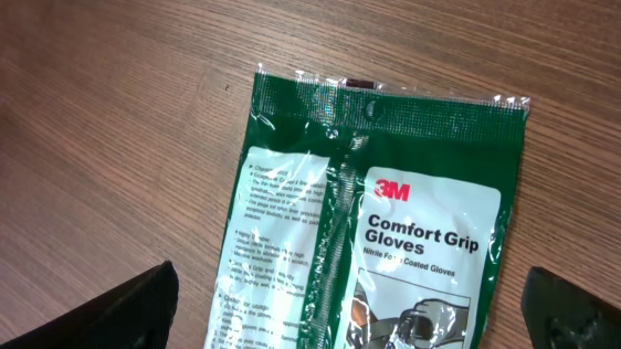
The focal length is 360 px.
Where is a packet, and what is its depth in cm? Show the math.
Location: (374, 190)
Endpoints: (228, 210), (503, 240)
Apparent span = √((503 - 228)² + (240 - 210)²) = 277 px
Actual span ≈ 13.6 cm
Depth = focal length · actual span / apparent span = 360 · 13.6 / 277 = 17.7 cm
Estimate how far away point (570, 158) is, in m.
0.158
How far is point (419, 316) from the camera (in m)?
0.151
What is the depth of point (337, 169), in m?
0.176
